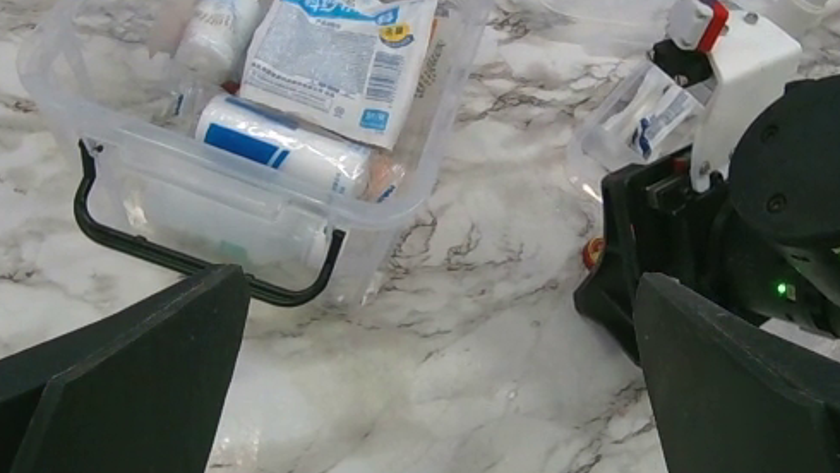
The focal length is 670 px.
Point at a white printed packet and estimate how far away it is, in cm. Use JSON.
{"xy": [333, 60], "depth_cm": 37.1}
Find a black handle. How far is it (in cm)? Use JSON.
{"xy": [98, 232], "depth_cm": 27.6}
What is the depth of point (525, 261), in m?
0.408
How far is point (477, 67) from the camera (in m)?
0.471
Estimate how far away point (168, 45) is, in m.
0.378
